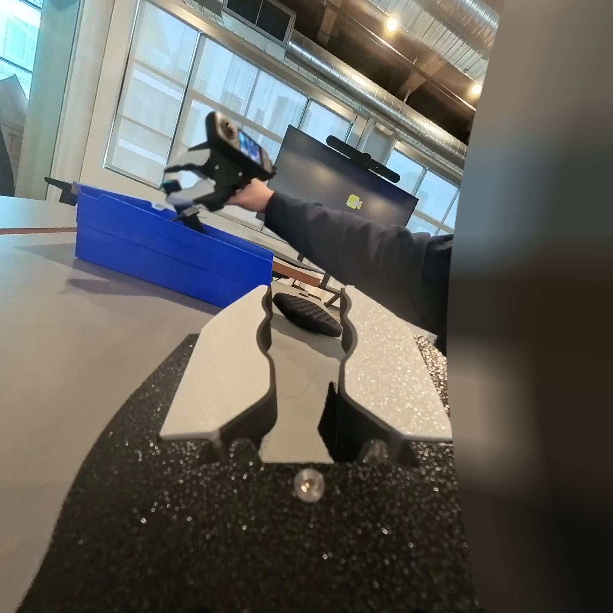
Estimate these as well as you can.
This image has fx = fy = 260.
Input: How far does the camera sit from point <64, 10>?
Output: From the viewpoint of this photo, point <64, 10> is 9.1 feet away.
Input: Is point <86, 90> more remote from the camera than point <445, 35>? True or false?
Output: True.
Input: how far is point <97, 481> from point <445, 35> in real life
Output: Measured point to point, point <445, 35> and point <97, 481> are 10.2 feet apart.
